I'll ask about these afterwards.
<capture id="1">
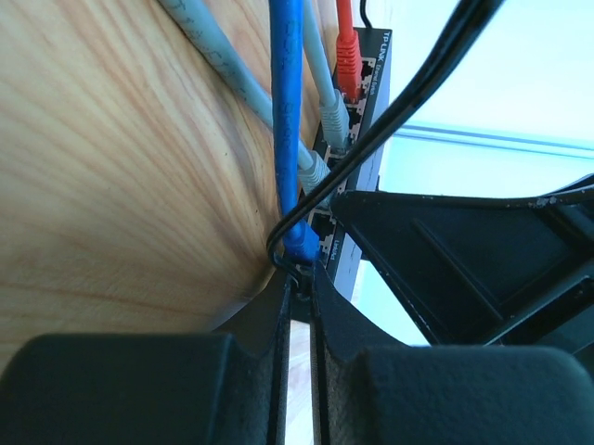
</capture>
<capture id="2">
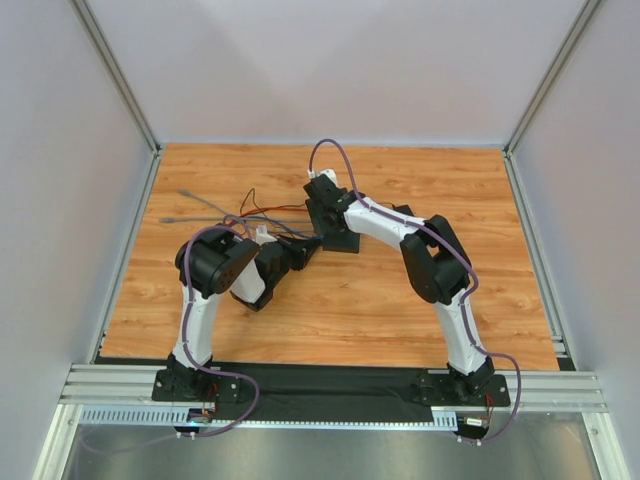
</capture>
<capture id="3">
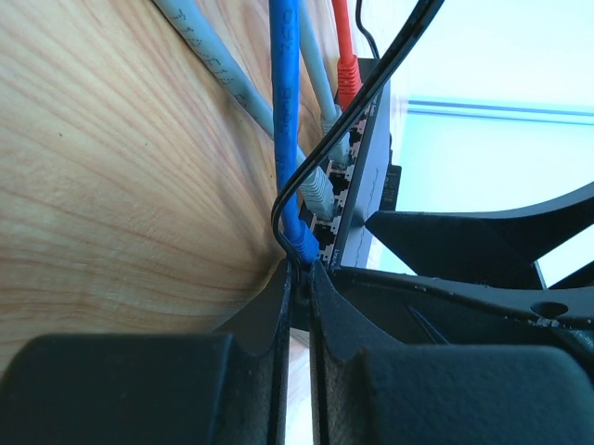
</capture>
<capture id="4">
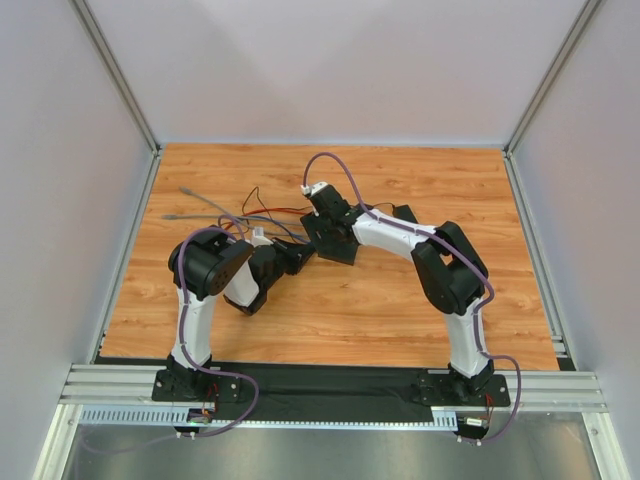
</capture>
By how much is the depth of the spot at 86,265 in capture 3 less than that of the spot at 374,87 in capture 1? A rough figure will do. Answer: 12 cm.
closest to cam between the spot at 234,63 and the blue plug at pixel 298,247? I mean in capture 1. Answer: The spot at 234,63.
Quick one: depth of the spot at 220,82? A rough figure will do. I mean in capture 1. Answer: Approx. 9 cm.
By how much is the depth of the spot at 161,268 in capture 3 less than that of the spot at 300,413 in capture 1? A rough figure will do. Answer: 21 cm.
